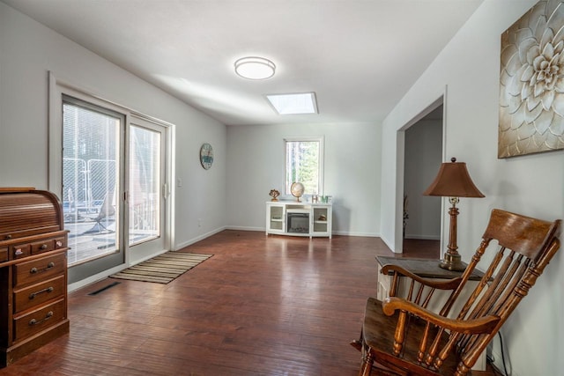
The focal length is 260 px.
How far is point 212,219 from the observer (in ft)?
18.6

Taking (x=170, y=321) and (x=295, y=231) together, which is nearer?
(x=170, y=321)

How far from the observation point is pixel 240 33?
2.26 m

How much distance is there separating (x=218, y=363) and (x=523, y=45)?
2549 mm

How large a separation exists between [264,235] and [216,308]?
10.9ft

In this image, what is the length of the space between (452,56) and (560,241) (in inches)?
72.4

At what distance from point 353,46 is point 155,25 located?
5.79ft

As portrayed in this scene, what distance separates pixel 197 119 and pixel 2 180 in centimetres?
322

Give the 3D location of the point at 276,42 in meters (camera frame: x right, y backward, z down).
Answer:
(-0.05, -2.41, -1.36)

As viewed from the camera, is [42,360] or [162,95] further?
[162,95]

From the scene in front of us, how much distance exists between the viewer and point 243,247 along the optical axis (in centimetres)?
455

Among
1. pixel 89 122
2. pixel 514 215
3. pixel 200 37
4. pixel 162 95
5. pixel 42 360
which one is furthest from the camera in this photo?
pixel 162 95

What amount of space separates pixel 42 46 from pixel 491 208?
3.73 meters

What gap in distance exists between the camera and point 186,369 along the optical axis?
159cm

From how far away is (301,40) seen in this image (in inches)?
93.4

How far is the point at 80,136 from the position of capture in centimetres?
273

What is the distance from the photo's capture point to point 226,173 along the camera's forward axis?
628 centimetres

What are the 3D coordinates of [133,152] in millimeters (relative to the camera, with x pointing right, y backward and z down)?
(-2034, -3545, -483)

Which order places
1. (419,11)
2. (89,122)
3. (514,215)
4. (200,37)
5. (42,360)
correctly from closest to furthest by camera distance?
(514,215)
(42,360)
(419,11)
(200,37)
(89,122)

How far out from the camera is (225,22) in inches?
83.1

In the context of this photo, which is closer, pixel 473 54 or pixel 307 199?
pixel 473 54

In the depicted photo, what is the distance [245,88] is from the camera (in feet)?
11.9

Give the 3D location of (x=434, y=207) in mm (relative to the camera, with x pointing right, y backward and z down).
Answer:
(3220, -5449, 408)
